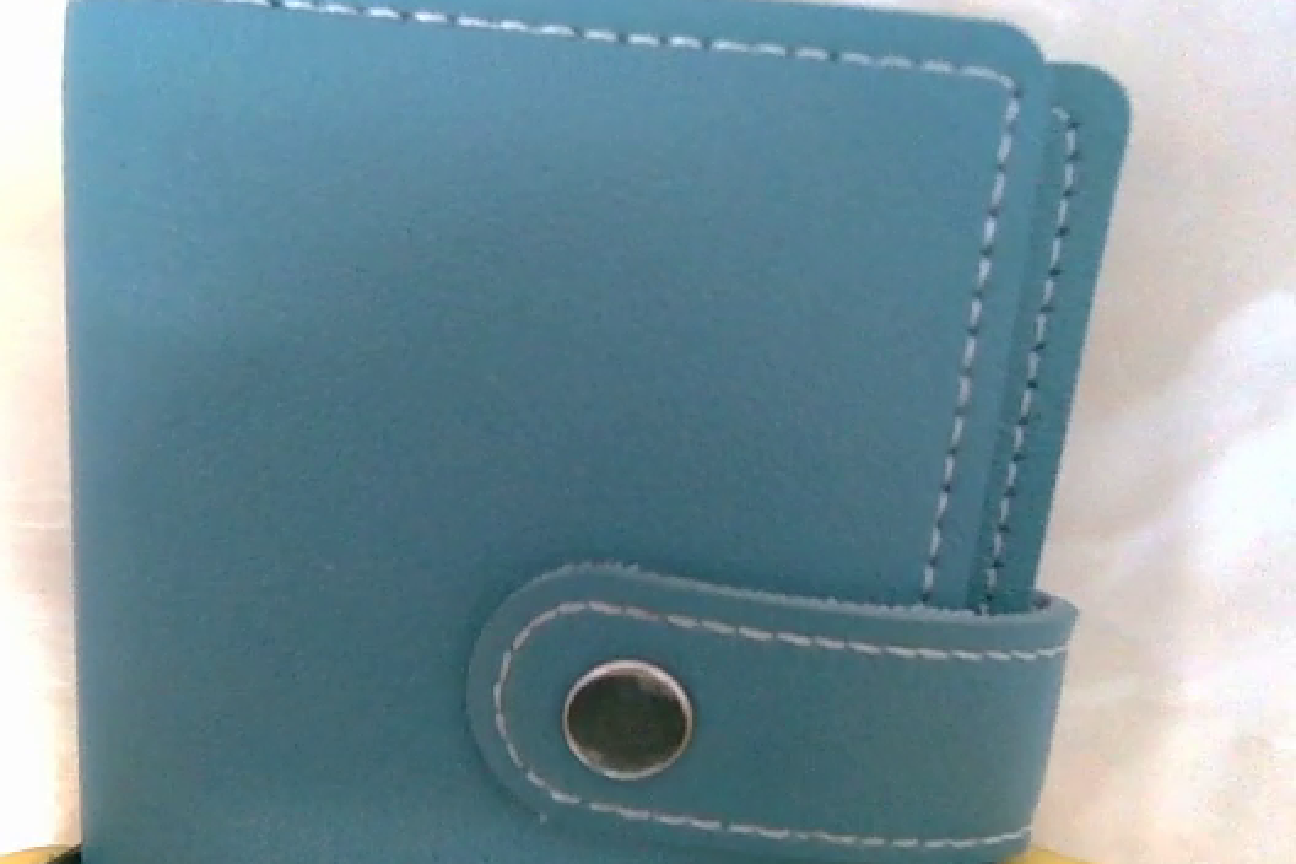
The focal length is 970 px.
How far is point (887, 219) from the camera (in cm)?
6.6
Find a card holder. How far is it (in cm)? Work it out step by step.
Pixel: (462, 347)
Opposite edges: (71, 524), (1037, 568)
Span in pixels = sqrt((1037 - 71)^2 + (568 - 524)^2) = 967 px
Physical span: about 7.6 cm
Distance = focal length * physical span / span in pixels = 970 * 7.6 / 967 = 7.6 cm
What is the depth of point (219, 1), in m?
0.065
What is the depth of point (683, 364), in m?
0.069
